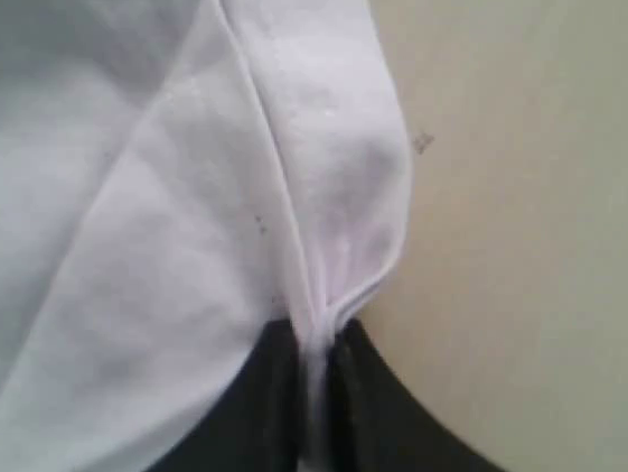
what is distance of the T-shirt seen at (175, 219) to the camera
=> 122 millimeters.
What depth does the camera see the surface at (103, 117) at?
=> 122 millimeters.
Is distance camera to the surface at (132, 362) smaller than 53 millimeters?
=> Nope.
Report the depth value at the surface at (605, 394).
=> 127 millimeters.
